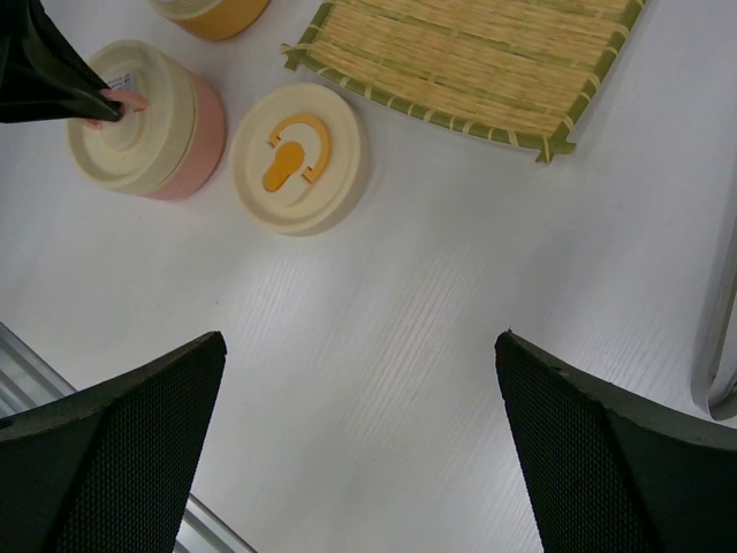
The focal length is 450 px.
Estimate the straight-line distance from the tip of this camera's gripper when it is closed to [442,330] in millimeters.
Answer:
172

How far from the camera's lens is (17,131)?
1.590 ft

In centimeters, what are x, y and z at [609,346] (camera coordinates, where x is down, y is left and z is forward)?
(4.0, -14.8, 27.4)

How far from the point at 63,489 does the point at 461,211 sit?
276 millimetres

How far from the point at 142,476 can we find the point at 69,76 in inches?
11.92

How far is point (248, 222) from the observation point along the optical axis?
0.373 meters

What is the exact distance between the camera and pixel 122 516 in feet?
0.291

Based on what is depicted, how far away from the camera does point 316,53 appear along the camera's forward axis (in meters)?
0.332

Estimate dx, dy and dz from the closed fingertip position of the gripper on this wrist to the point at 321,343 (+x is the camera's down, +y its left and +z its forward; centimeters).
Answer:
(2.8, 3.2, 19.5)

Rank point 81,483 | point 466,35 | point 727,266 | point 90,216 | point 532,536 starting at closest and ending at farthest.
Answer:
point 81,483, point 727,266, point 532,536, point 466,35, point 90,216

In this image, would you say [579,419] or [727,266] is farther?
[727,266]

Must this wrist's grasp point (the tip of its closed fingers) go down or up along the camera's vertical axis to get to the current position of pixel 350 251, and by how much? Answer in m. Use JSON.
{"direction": "up", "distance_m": 0.041}

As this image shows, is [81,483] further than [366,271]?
No

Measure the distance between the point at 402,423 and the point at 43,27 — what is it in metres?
0.336

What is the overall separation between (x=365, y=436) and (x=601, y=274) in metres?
0.194

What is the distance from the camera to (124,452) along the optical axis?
0.292ft

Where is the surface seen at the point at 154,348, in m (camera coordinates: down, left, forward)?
(0.061, 0.192, 0.404)

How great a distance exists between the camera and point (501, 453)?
0.294 metres

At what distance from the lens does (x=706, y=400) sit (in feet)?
0.835

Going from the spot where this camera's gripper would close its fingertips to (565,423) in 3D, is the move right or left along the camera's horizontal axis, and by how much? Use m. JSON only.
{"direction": "right", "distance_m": 0.048}

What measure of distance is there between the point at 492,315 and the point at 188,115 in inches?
10.70

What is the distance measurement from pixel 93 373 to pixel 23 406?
10.7cm

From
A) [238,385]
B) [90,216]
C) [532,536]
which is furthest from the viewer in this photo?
[90,216]

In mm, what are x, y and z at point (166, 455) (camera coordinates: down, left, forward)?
(42, 48, 107)

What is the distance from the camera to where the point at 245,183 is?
14.15 inches

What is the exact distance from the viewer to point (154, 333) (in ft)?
1.328

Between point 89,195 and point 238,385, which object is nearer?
point 238,385
